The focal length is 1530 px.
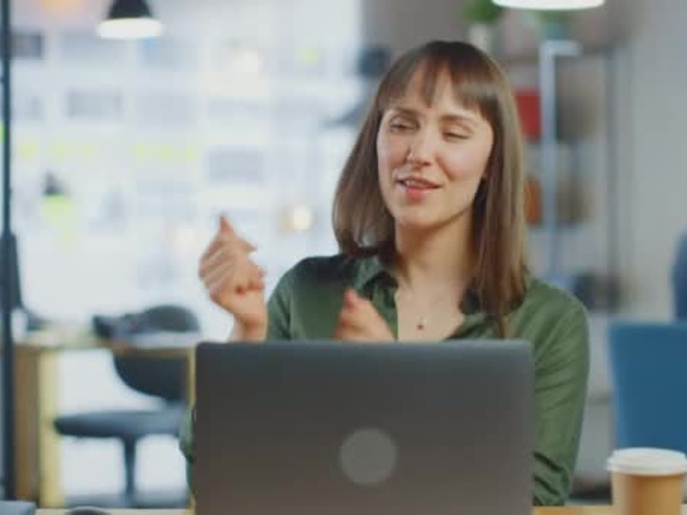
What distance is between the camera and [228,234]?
6.22 ft

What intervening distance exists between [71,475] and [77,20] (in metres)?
2.12

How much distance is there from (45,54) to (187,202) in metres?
0.95

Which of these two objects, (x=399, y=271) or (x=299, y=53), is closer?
(x=399, y=271)

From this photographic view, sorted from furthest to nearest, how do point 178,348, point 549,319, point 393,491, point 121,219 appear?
1. point 121,219
2. point 178,348
3. point 549,319
4. point 393,491

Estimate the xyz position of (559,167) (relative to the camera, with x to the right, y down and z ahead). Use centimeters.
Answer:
(104, -43, 736)

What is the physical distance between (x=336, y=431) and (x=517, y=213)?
0.83 m

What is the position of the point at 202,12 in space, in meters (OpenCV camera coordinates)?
(-0.68, -1.18, 7.39)

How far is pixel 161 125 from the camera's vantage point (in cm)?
728

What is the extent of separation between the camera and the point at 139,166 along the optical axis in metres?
7.26

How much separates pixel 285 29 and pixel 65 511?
224 inches

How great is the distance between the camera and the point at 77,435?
595 centimetres

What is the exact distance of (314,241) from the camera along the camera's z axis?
299 inches

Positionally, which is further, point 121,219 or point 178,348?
point 121,219

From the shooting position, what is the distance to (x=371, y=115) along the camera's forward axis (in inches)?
89.9

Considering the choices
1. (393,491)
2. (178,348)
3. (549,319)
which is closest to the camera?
(393,491)

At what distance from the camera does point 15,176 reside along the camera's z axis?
7071 millimetres

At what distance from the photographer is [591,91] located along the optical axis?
7198mm

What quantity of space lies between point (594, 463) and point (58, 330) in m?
2.61

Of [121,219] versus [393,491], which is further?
[121,219]

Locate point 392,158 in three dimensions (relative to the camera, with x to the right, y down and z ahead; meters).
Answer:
(0.07, -0.14, 2.17)

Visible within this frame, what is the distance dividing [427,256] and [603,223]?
5.01 m

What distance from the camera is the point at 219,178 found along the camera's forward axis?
7.43m
